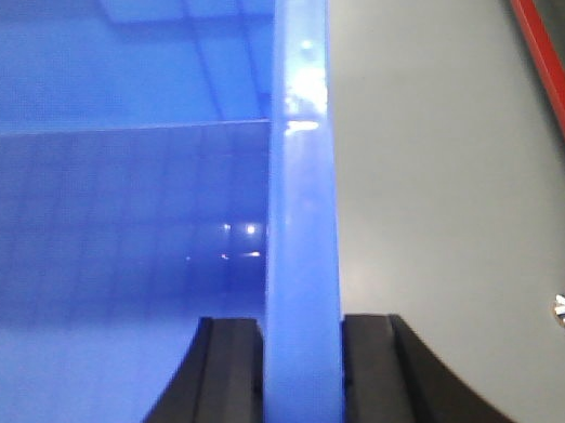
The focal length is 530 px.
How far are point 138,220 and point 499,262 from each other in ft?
2.890

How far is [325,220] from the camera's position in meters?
0.106

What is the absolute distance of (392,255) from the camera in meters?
1.034

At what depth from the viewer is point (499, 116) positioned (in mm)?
1098

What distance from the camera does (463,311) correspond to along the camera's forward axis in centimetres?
100.8

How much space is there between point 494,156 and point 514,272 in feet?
0.769

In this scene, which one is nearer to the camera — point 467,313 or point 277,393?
point 277,393

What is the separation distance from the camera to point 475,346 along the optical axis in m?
0.998

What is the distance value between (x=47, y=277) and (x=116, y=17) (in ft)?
0.479

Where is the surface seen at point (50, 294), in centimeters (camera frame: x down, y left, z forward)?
(4.5, 12.4, 29.0)

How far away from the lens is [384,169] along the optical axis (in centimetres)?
107.6

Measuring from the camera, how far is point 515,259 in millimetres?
1019

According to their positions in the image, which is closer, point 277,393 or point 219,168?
point 277,393

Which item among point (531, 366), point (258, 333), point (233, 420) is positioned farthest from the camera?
point (531, 366)

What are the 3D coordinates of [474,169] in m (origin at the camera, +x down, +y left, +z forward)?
(-0.085, -0.385, 1.064)

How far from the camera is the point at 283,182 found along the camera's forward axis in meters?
0.109

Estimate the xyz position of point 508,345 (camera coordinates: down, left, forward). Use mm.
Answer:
(251, -420, 994)

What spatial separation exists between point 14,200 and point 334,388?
0.956 feet

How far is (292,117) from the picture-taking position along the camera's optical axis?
0.383ft

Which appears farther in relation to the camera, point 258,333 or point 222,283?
point 222,283

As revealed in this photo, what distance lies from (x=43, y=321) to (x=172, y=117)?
12.8cm

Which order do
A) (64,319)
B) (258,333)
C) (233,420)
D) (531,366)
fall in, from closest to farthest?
(233,420) → (258,333) → (64,319) → (531,366)

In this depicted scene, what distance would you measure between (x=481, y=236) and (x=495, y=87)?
333 mm
